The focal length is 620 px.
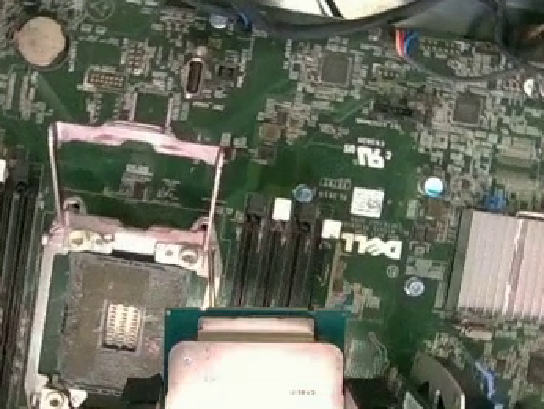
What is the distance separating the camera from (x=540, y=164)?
27.7cm

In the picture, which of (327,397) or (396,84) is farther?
(396,84)

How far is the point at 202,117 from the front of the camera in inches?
10.32

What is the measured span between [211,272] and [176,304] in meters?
0.021

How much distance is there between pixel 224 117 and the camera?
0.263m

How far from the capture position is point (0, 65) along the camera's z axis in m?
0.252

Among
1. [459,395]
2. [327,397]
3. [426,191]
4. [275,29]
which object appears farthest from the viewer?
[426,191]

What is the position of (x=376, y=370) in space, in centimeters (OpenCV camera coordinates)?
(4.5, 7.2, 28.0)

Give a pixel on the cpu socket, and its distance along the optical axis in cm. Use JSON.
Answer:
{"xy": [120, 321], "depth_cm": 26.5}

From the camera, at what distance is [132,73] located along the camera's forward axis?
257 mm

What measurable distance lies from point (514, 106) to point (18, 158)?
0.214 metres

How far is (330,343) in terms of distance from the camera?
15.0 centimetres

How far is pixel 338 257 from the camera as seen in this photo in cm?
27.3

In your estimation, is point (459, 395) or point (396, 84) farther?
point (396, 84)

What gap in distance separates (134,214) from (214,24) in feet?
0.288

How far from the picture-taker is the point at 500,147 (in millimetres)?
275

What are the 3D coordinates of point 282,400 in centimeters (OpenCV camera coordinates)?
(0.2, 4.5, 14.8)

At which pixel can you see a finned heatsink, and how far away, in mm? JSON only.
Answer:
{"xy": [521, 265], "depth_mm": 270}

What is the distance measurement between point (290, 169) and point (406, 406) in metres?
0.104
